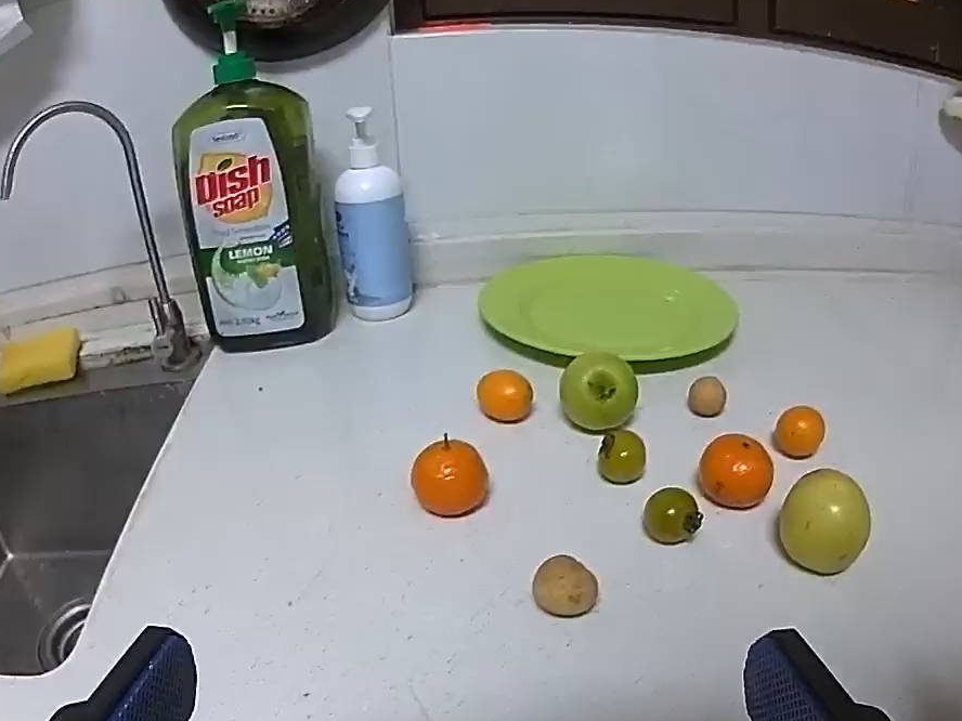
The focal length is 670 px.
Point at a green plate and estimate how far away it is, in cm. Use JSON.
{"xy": [631, 306], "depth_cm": 57.0}
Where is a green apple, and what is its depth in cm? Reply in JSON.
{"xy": [600, 390], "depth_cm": 40.2}
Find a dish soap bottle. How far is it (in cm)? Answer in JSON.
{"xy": [239, 145], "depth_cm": 44.8}
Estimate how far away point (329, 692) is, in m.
0.269
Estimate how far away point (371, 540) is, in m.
0.348
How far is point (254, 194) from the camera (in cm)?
47.1
